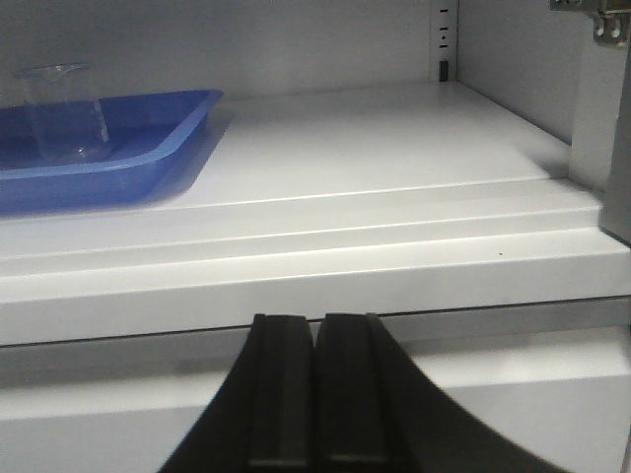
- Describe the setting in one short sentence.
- It's the inside of a white cabinet with shelves.
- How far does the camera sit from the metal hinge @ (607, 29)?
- That's 21.0 cm.
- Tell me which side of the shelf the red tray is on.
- The tray is blue, and it's on the left.
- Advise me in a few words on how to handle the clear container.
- Grip it gently and keep it upright.
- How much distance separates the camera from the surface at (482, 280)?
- I'd say 21.7 cm.
